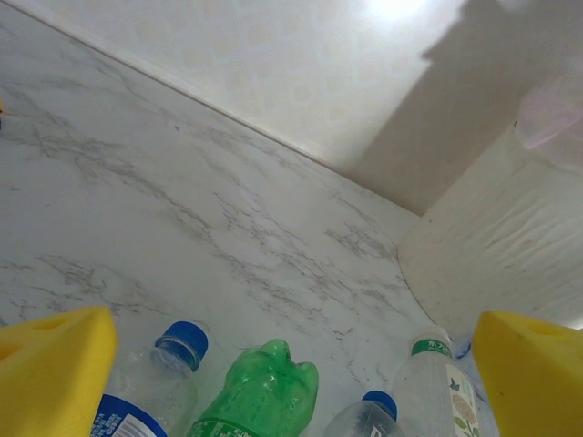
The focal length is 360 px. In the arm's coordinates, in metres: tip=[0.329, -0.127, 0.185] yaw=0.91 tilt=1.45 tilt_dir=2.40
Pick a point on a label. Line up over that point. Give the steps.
Label: at (118, 419)
Spot straight below the gripper: below the image
Error right in the image: about -0.021 m
Error up in the image: about 0.012 m
Image right, in the arm's axes = (cos(yaw), sin(yaw)) = (cos(0.91), sin(0.91)) = (0.614, 0.790)
Image up, in the arm's axes = (-sin(yaw), cos(yaw)) = (-0.790, 0.614)
Move = error right * image right + error up * image up = -0.021 * (0.614, 0.790) + 0.012 * (-0.790, 0.614) = (-0.022, -0.009) m
Target = tip + move = (0.329, -0.127) + (-0.022, -0.009) = (0.307, -0.136) m
Length of the move = sqrt((-0.022)^2 + (-0.009)^2) = 0.024 m
Lined up to begin with (within 0.02 m)? 0.024 >= 0.02, so no
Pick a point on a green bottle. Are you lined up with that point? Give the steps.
Green bottle: at (266, 400)
Spot straight below the gripper: below the image
Error right in the image: about 0.057 m
Error up in the image: about 0.043 m
Image right, in the arm's axes = (cos(yaw), sin(yaw)) = (cos(0.91), sin(0.91)) = (0.614, 0.790)
Image up, in the arm's axes = (-sin(yaw), cos(yaw)) = (-0.790, 0.614)
Move = error right * image right + error up * image up = 0.057 * (0.614, 0.790) + 0.043 * (-0.790, 0.614) = (0.001, 0.071) m
Target = tip + move = (0.329, -0.127) + (0.001, 0.071) = (0.330, -0.056) m
Length of the move = sqrt(0.001^2 + 0.071^2) = 0.071 m
Lined up (within 0.02 m)? 0.071 >= 0.02, so no
